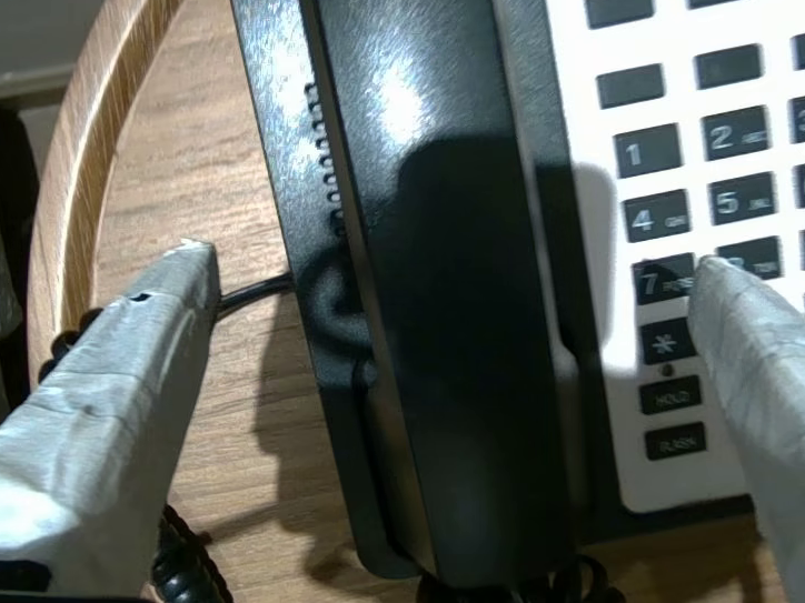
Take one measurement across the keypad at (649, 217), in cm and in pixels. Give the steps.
Actual size ~ 1.5 cm
Edge pixels: (624, 222), (688, 210)
Size in the image = sqrt((688 - 624)**2 + (222 - 210)**2) = 65 px
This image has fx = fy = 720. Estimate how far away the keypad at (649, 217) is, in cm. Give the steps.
Depth = focal length * actual size / size in the image = 720 * 1.5 / 65 = 16.6 cm
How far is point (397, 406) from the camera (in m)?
0.150
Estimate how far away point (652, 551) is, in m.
0.214
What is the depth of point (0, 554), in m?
0.080
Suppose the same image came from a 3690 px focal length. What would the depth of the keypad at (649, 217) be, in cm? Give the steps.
Depth = focal length * actual size / size in the image = 3690 * 1.5 / 65 = 85.2 cm
